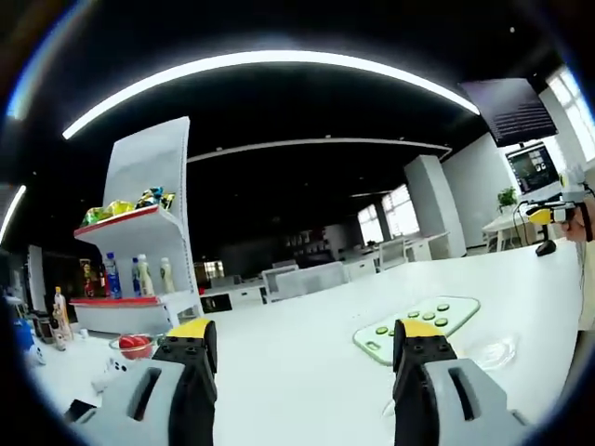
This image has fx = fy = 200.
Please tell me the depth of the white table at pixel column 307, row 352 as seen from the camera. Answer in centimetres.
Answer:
37.3cm
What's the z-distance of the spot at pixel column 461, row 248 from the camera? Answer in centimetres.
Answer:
339.0cm
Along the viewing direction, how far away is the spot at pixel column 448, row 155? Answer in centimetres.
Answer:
396.5cm
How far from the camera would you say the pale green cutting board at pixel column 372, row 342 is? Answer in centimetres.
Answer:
33.7cm
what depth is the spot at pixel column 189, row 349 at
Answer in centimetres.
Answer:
6.5cm
